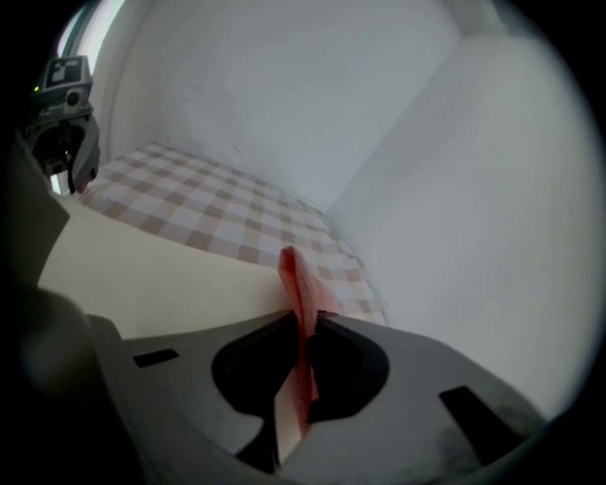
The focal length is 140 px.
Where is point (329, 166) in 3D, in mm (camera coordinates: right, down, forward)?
(88, -256, 469)

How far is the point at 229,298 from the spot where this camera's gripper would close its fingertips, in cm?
5.3

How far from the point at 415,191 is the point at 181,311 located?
0.454 m

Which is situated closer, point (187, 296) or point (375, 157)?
point (187, 296)

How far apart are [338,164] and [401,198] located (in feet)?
0.826

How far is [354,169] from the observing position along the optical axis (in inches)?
19.19

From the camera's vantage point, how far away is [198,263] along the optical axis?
104 millimetres

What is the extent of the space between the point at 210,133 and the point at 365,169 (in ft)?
1.742

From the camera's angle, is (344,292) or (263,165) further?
(263,165)

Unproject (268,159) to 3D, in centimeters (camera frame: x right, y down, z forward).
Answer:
(-11.6, -25.8, 42.4)

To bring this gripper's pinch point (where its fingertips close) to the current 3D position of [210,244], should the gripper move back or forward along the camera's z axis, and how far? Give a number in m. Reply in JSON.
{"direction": "forward", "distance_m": 0.079}

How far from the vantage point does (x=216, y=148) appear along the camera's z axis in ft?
1.200

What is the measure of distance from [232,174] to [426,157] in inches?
20.77

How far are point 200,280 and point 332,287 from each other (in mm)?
223

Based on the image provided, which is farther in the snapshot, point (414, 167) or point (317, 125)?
point (317, 125)

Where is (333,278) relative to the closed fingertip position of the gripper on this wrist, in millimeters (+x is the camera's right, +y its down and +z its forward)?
(67, 29, 174)

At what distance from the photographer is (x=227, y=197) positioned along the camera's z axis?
281mm

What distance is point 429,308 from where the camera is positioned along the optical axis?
8.03 inches

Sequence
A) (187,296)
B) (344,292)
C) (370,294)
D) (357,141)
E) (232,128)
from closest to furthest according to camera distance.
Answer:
(187,296) < (344,292) < (370,294) < (232,128) < (357,141)

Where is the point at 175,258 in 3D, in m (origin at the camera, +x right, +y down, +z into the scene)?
(-0.107, 0.016, 0.095)

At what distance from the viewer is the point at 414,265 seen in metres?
0.258

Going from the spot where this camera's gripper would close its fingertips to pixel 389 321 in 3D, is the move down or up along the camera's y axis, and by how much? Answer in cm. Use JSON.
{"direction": "down", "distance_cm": 12.9}

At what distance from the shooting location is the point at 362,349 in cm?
5.4

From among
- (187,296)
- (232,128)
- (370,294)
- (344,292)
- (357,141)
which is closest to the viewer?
(187,296)

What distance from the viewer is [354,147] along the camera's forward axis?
43.2 centimetres

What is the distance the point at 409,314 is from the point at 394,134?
546 millimetres

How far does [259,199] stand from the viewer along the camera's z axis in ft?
1.133
